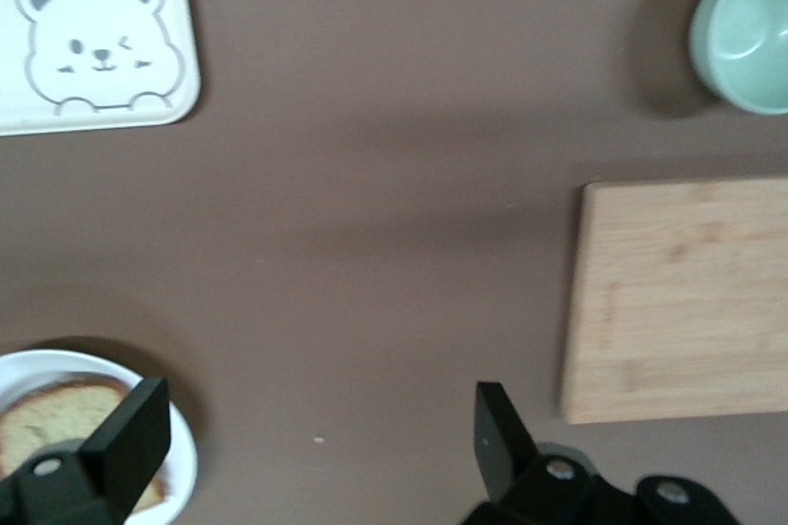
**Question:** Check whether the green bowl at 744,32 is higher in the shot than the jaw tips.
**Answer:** Yes.

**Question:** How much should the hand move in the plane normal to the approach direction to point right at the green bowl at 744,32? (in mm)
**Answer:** Shift 307 mm to the right and 164 mm up.

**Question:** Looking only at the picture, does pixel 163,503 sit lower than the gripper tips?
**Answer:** Yes.

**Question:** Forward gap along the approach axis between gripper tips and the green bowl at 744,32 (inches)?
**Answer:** Roughly 9.8 in ahead of the tips.

